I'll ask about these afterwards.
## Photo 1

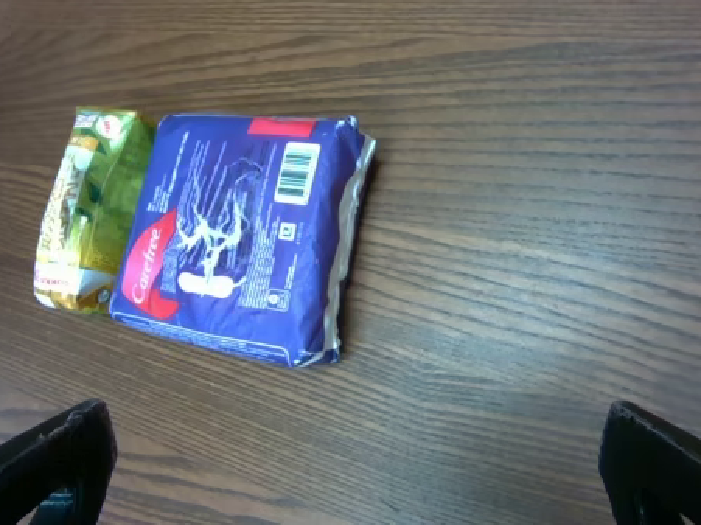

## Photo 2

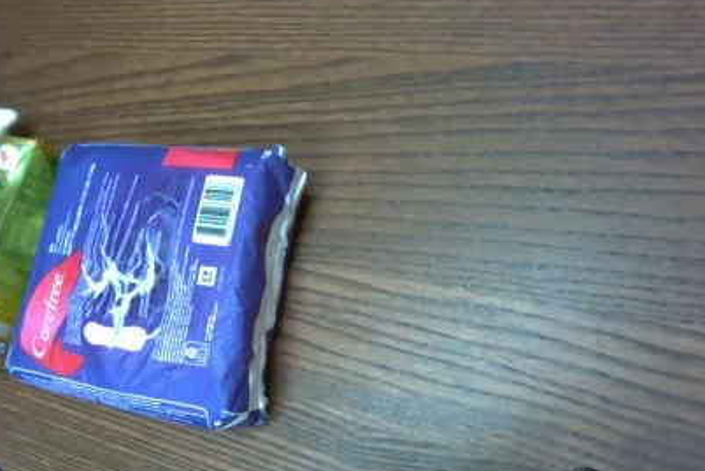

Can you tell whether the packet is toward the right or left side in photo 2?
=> Left
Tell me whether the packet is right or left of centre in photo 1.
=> Left
